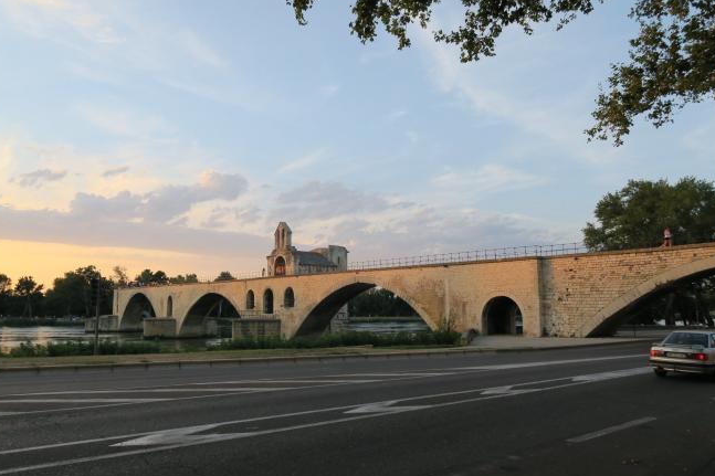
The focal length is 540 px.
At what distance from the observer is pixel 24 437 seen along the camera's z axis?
6060 millimetres

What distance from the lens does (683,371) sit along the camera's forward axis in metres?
13.0

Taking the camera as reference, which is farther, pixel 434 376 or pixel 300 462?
pixel 434 376

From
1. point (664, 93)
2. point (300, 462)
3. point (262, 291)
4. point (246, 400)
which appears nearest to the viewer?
point (300, 462)

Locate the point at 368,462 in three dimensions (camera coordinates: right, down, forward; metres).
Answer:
(0.11, 2.25, 5.37)

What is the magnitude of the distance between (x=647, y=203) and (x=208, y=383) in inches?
1998

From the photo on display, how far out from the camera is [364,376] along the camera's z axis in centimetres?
1303

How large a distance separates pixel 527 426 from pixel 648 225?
50.8 metres

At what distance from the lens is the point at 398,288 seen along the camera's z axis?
159 feet

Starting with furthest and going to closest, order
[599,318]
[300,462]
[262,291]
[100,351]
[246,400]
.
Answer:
[262,291], [599,318], [100,351], [246,400], [300,462]

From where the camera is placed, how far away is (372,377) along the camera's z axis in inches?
503

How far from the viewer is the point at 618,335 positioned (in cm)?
3883

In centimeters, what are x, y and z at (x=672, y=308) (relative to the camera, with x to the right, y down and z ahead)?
(3353, 755, 5787)

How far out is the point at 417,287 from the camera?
46.5m

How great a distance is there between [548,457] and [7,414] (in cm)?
722

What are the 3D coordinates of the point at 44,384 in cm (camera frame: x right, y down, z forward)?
(-658, 310, 1116)

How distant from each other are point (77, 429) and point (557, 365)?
1407 cm

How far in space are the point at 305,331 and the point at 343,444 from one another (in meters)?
58.2

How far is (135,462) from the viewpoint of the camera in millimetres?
5168

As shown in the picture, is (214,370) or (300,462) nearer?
(300,462)

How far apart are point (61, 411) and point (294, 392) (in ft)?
12.8

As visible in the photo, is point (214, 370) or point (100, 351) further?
point (100, 351)

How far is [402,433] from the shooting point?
6.66 metres
